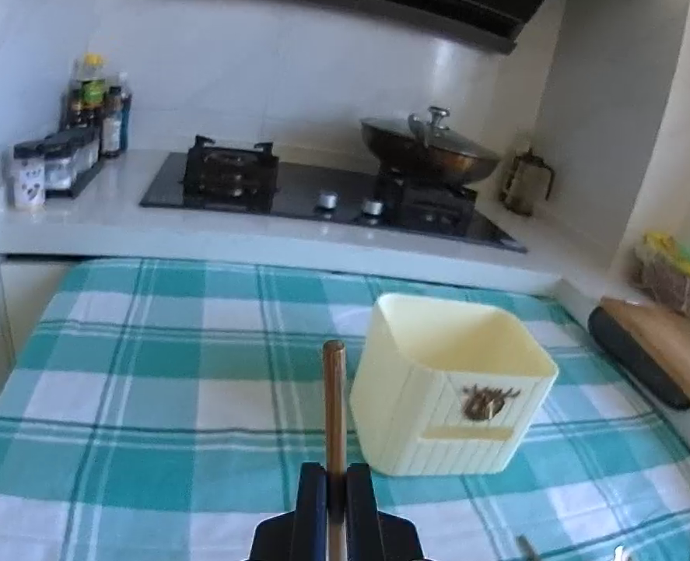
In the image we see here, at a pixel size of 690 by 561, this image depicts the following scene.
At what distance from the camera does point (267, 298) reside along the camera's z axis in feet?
2.158

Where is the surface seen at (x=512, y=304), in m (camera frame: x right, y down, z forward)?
(0.294, 0.036, 0.811)

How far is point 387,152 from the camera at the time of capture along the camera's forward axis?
3.163 feet

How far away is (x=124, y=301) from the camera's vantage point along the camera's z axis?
0.580m

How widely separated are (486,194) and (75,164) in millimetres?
1090

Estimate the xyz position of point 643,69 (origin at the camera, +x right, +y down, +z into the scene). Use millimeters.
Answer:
(694, -526, 897)

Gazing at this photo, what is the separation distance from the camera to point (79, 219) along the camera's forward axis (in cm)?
66.0

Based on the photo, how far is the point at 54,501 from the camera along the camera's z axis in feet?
0.972

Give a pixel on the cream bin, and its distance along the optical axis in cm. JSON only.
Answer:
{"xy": [450, 408], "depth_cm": 38.0}

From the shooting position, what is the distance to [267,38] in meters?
1.085

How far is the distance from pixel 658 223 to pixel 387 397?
95.3cm

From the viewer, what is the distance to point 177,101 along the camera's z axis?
1.103m

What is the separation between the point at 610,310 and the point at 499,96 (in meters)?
0.785

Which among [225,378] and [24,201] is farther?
[24,201]

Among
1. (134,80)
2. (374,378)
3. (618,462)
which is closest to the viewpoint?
(374,378)

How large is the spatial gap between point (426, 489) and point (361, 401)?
0.345ft

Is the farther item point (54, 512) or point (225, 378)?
point (225, 378)

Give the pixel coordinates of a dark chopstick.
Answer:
(334, 416)

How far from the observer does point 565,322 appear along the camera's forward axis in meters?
0.802
